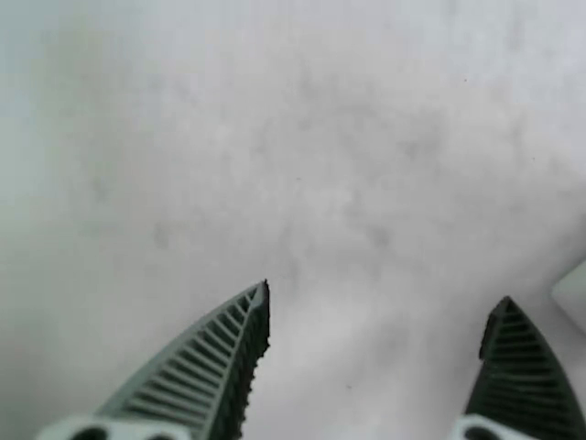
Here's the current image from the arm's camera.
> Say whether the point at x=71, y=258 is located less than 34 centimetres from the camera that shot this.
Yes
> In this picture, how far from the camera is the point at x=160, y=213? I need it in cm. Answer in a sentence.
The z-distance from the camera to the point at x=160, y=213 is 16.3 centimetres.
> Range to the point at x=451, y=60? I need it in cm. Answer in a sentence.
The camera sees the point at x=451, y=60 at a depth of 15.2 centimetres.
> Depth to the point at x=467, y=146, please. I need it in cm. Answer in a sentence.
From the viewpoint of this photo, the point at x=467, y=146 is 15.0 centimetres away.
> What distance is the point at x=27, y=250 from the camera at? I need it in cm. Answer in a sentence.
Along the camera's viewing axis, the point at x=27, y=250 is 16.9 centimetres out.
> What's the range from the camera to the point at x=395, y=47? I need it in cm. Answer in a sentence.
Relative to the camera, the point at x=395, y=47 sits at a depth of 15.5 centimetres.
